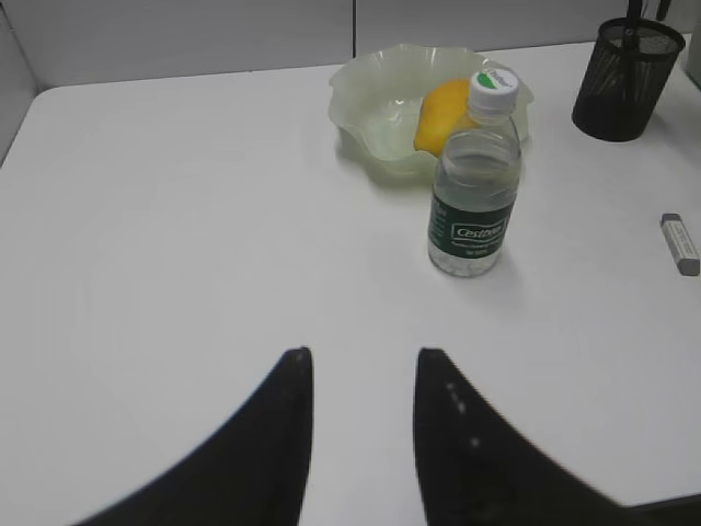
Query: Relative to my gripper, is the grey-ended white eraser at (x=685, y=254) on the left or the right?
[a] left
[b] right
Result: b
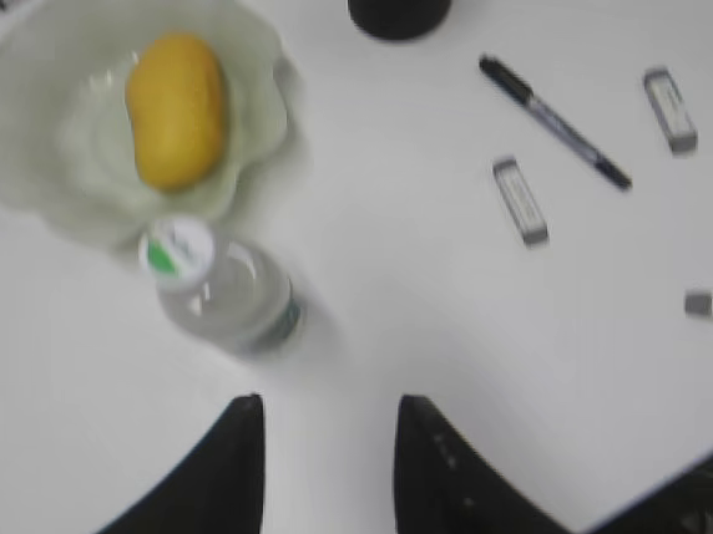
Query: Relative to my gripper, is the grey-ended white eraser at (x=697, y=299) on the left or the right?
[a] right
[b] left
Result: a
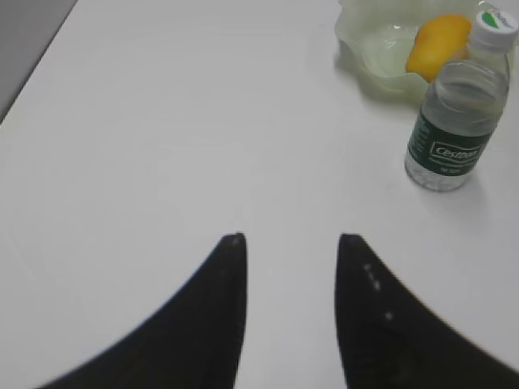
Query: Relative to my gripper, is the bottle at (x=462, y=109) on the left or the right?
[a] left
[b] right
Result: b
